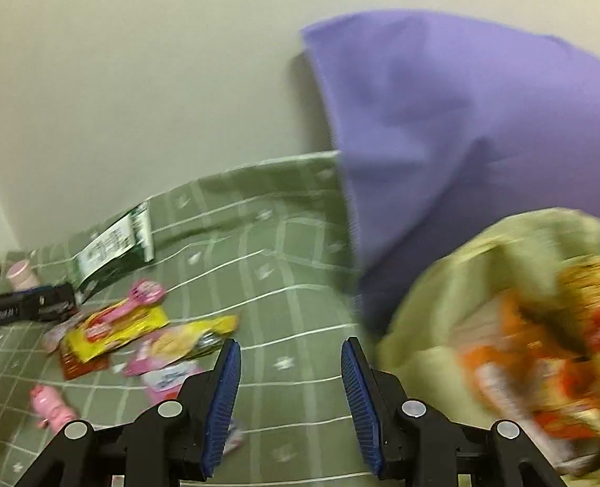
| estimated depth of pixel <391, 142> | 12 in |
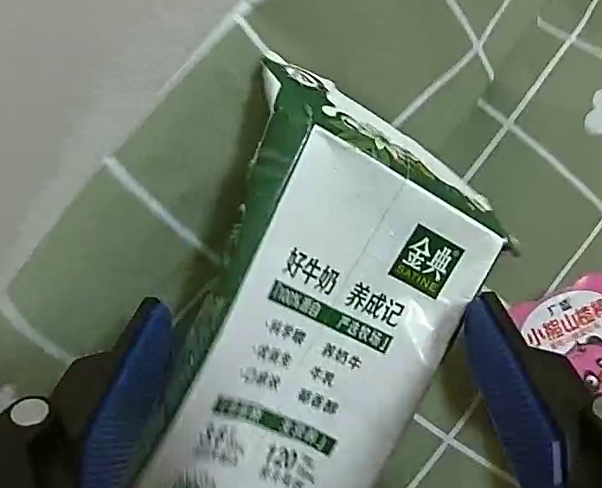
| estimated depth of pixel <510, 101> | 6 in |
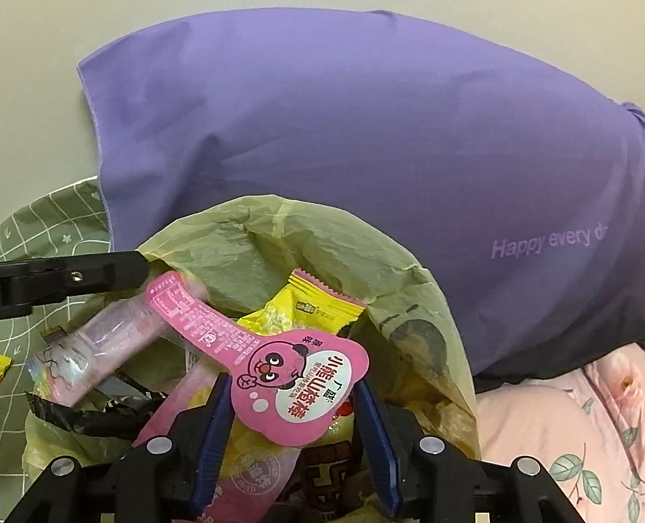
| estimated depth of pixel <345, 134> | 11 in |
